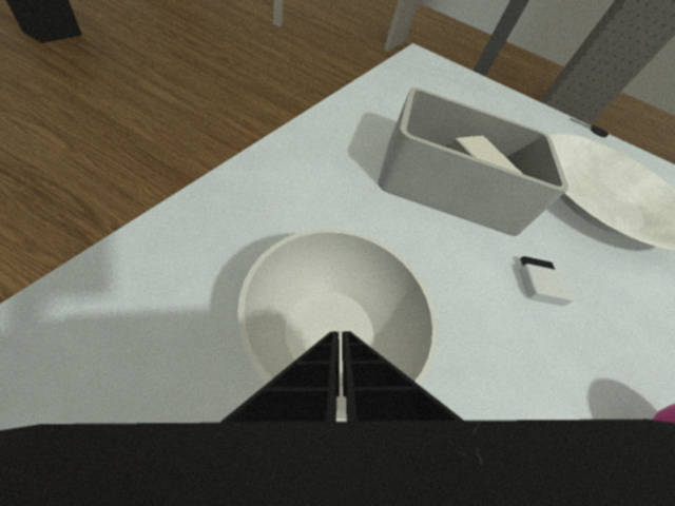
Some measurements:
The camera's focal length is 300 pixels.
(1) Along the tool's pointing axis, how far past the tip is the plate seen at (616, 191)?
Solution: Still 25.1 centimetres.
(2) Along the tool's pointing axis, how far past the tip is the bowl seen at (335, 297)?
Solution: Still 7.1 centimetres.
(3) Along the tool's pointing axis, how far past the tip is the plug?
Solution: Still 11.3 centimetres.
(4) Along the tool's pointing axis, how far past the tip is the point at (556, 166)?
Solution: Still 14.5 centimetres.
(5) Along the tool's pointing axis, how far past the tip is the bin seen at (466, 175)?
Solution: Still 13.0 centimetres.
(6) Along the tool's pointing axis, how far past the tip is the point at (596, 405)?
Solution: Still 6.2 centimetres.
